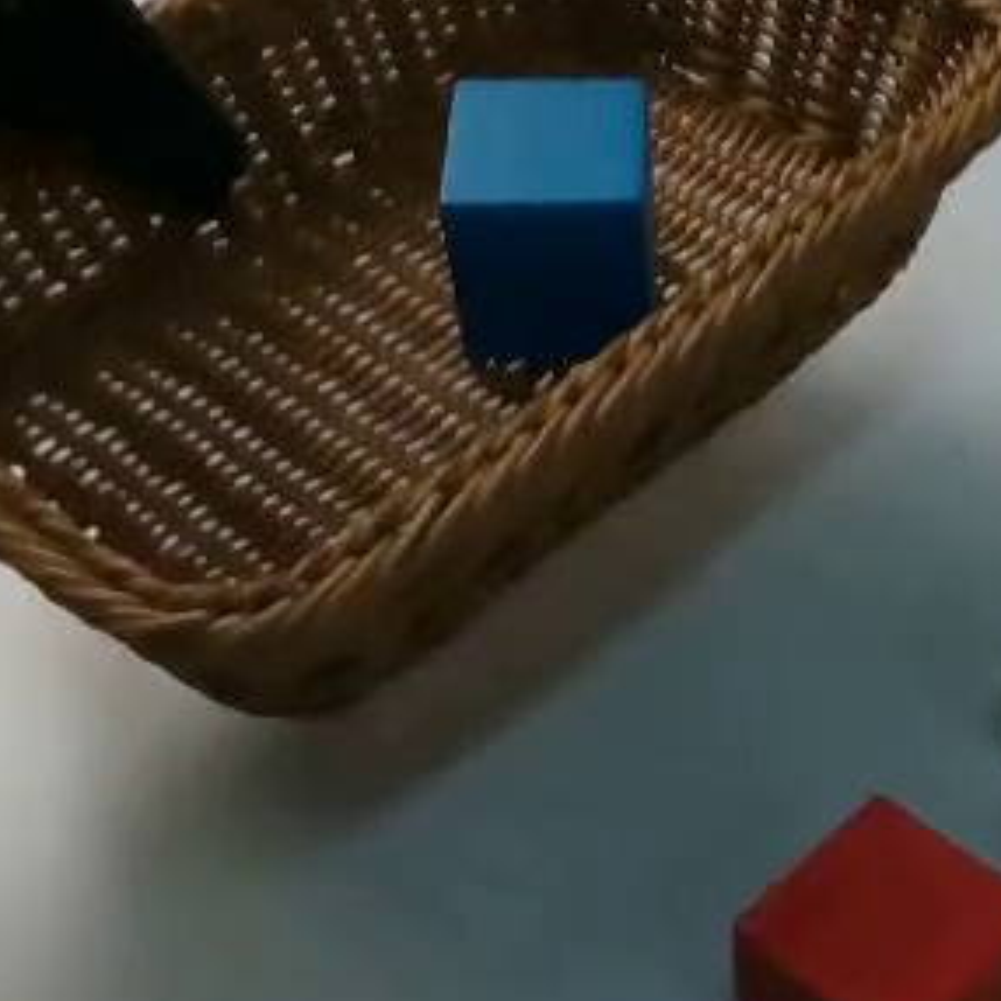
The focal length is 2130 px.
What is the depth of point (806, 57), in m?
0.607
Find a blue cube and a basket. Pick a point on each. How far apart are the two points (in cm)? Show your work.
Blue cube: pixel (547, 218), depth ≈ 52.3 cm
Basket: pixel (757, 344), depth ≈ 51.0 cm
Offset in the image plane ≈ 6.1 cm
Depth offset = 52.3 − 51.0 = 1.3 cm
Total distance = √(offset in the image plane² + depth offset²) = √(6.1² + 1.3²) = 6.2 cm
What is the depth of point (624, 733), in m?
0.558
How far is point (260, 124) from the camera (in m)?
0.579
